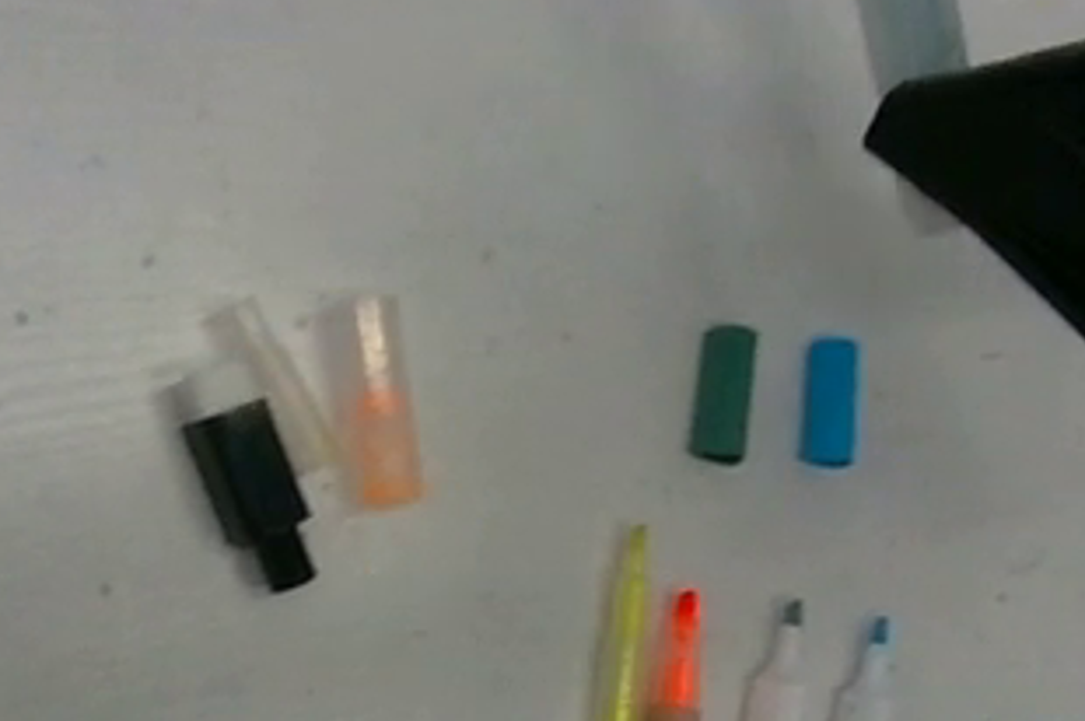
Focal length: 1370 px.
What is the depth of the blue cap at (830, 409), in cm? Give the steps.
Physical size ≈ 3.2 cm
Opposite edges: (826, 467), (835, 338)
Apparent size = √((835 − 826)² + (467 − 338)²) = 129 px
Depth = focal length × physical size ÷ apparent size = 1370 × 3.2 ÷ 129 = 34.0 cm
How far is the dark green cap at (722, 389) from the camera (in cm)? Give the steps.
Physical size ≈ 3.1 cm
Opposite edges: (716, 459), (729, 327)
Apparent size = √((729 − 716)² + (459 − 327)²) = 133 px
Depth = focal length × physical size ÷ apparent size = 1370 × 3.1 ÷ 133 = 31.9 cm
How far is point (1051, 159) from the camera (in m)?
0.237
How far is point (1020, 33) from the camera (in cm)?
39.3
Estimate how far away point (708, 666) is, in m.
0.306
